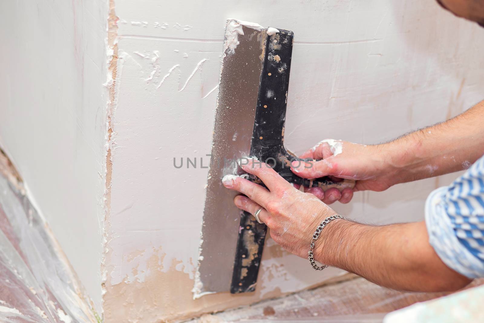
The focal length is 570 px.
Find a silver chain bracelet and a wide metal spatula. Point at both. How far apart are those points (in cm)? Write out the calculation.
Silver chain bracelet: at (315, 238), depth: about 69.9 cm
Wide metal spatula: at (239, 141), depth: about 74.8 cm
Difference in the image plane: about 15.2 cm
Depth difference = 74.8 - 69.9 = 4.9 cm
Straight-line distance = sqrt(difference in the image plane^2 + depth difference^2) = sqrt(15.2^2 + 4.9^2) = 16.0 cm
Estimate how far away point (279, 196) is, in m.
0.724
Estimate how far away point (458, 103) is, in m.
0.954
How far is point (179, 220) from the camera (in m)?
0.794
